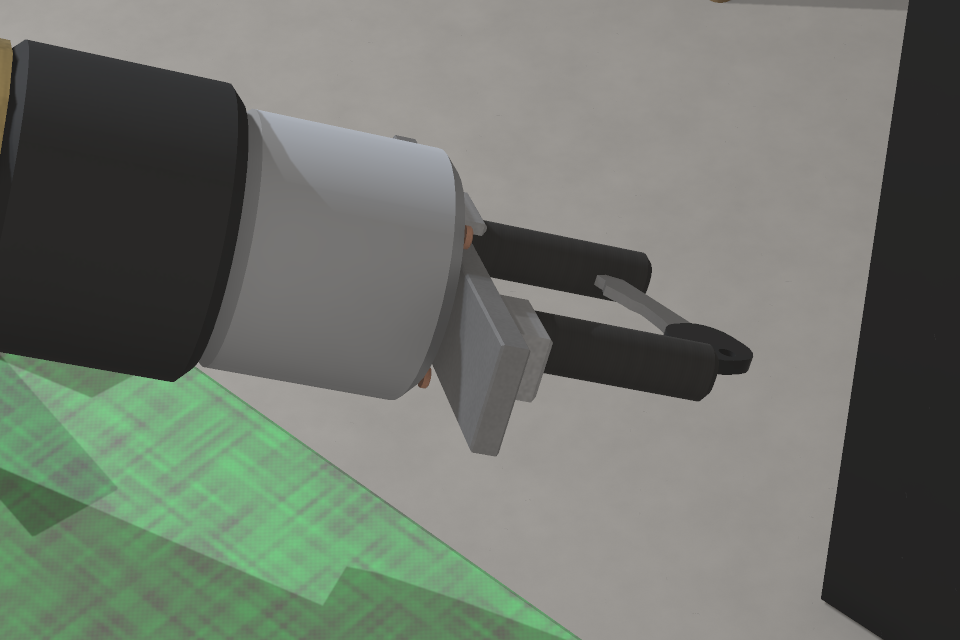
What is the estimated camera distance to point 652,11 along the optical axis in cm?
223.1

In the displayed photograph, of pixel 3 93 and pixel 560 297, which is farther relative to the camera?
pixel 560 297

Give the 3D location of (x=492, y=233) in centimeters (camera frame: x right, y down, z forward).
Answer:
(0.3, -2.0, 52.1)

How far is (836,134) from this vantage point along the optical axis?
6.873 ft

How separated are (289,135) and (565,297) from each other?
147.9 cm

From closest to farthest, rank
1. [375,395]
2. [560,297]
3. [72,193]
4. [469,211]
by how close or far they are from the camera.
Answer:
[72,193], [375,395], [469,211], [560,297]

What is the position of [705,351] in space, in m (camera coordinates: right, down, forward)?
(0.048, 0.007, 0.484)

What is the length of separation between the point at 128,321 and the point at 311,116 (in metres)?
1.680

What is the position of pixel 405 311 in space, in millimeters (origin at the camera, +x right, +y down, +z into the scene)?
(-15, -2, 468)

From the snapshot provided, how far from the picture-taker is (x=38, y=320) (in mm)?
452

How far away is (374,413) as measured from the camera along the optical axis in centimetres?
185.0

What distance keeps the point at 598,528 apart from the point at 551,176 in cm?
41.4

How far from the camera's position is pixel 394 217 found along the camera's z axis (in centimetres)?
46.7

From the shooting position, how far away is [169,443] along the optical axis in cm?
67.6

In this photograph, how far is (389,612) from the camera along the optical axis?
63.0 cm

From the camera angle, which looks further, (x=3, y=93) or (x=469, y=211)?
(x=469, y=211)

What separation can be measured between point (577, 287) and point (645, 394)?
1340 millimetres

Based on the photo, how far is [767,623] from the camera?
169.4cm

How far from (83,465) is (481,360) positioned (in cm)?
25.4

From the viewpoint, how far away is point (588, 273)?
527 millimetres

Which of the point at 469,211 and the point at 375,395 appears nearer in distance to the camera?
the point at 375,395

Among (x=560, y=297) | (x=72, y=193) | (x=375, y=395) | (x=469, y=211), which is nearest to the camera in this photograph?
(x=72, y=193)

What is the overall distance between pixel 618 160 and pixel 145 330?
1634 mm
